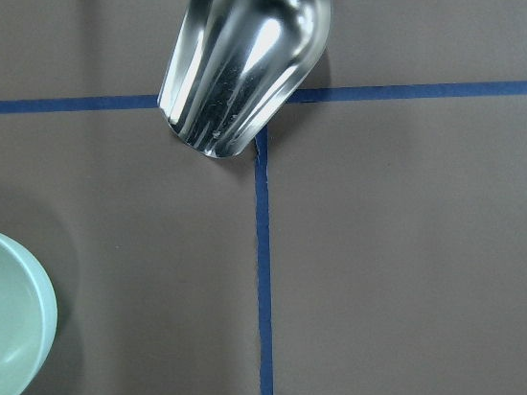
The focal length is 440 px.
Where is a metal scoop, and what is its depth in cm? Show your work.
Pixel: (252, 38)
Edges: (177, 40), (301, 80)
Apparent size = sqrt((301 - 177)^2 + (80 - 40)^2) = 130 px
Physical size ≈ 9.3 cm
Depth = focal length * physical size / apparent size = 440 * 9.3 / 130 = 31.5 cm
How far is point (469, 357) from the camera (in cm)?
33.2
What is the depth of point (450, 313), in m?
0.332
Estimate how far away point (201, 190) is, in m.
0.339
